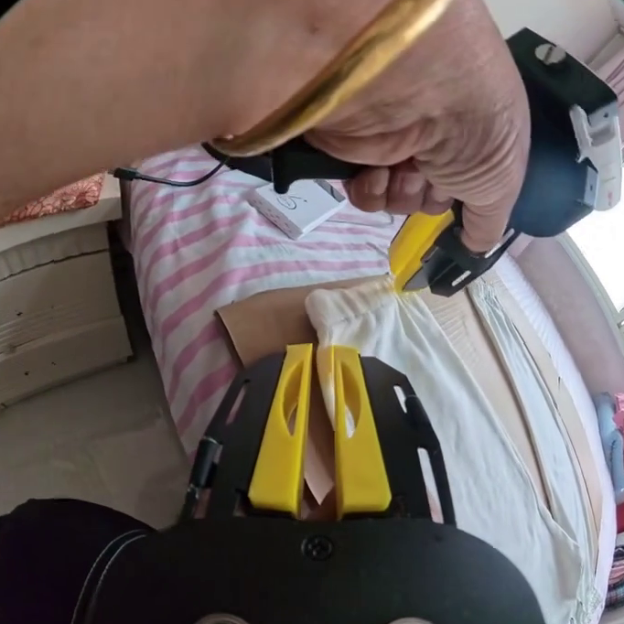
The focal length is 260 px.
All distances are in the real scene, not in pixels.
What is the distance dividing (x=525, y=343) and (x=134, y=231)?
4.061 ft

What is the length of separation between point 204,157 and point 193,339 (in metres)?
0.37

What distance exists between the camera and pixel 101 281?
1.726ft

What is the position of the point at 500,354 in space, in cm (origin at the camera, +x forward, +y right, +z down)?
(57.7, 50.8, 9.8)

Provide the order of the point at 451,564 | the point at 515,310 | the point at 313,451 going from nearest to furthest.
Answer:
the point at 451,564 < the point at 313,451 < the point at 515,310

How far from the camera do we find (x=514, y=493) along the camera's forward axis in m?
0.30

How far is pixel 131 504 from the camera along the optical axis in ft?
1.96

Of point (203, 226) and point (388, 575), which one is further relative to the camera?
point (203, 226)

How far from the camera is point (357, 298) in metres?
0.32

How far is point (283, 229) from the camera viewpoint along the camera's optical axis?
426 mm

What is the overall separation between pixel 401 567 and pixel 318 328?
0.24 metres

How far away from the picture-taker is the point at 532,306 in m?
1.47

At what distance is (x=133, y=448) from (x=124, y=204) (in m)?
0.82

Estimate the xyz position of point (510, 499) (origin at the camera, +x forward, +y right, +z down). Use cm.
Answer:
(29.2, 35.5, 31.5)

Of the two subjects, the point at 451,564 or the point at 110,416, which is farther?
the point at 110,416

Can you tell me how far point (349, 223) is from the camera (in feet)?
1.89

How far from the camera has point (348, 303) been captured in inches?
11.90

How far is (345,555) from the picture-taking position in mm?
37

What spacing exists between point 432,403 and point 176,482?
92.0 centimetres

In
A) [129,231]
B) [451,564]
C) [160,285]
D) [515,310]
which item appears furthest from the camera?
[515,310]

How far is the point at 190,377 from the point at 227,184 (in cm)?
32.2

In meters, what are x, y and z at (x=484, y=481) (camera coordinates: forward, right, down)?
(0.288, 0.272, 0.253)

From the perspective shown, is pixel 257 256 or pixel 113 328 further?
pixel 113 328
